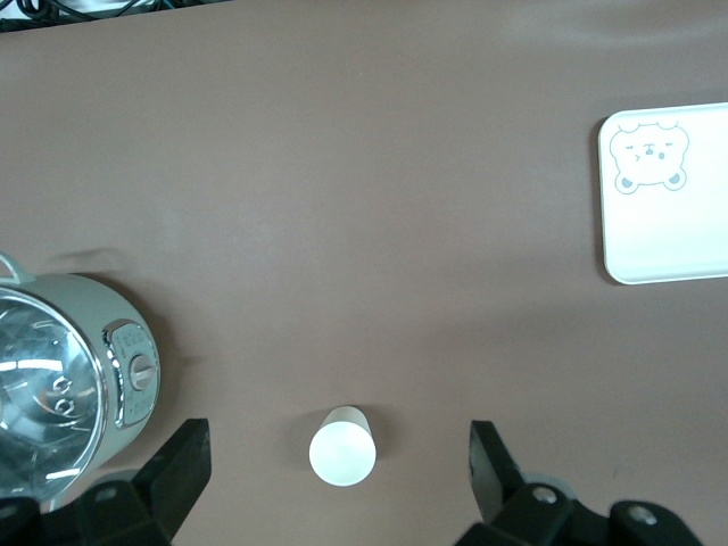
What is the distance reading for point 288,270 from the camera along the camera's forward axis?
22.78 inches

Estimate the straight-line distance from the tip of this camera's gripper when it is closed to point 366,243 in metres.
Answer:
0.43

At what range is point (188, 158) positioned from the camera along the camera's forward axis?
1.872 feet

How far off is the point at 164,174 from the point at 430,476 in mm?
534

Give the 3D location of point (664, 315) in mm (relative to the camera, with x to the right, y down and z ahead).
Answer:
(394, 50, 580)

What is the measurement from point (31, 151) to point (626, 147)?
0.77m

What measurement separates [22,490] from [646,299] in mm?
783

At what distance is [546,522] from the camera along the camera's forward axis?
0.09m

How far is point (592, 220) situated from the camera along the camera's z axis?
57.3cm

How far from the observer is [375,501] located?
0.60 m

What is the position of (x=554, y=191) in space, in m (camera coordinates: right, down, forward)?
(0.243, -0.112, 0.571)

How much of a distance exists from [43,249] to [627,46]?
0.81 meters

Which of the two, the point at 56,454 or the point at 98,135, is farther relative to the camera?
the point at 98,135

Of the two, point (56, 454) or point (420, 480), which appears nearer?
point (56, 454)

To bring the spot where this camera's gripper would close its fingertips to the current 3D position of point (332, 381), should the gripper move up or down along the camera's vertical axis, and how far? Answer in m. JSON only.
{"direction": "down", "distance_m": 0.076}

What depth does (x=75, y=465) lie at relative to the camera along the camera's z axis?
0.46 m

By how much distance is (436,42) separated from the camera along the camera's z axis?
561 mm

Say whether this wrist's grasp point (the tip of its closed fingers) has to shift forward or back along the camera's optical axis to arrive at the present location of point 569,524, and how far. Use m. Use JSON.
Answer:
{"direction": "back", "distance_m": 0.067}

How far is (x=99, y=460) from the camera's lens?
0.48m

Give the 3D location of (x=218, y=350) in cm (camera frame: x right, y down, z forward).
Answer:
(-19.8, 9.7, 58.5)

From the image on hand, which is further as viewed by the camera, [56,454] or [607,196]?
[607,196]

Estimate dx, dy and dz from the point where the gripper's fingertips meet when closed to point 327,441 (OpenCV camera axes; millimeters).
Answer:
(-36, 125, 339)

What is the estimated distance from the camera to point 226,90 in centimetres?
56.5

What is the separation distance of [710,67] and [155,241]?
2.468 feet

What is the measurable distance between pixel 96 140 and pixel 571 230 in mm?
631
